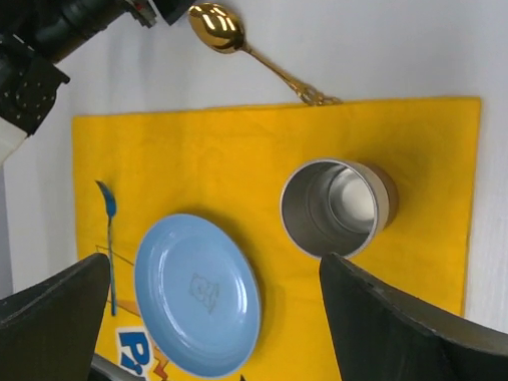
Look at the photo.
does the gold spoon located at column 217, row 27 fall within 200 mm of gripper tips no
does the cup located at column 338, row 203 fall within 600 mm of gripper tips yes
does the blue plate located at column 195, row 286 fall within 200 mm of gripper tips no
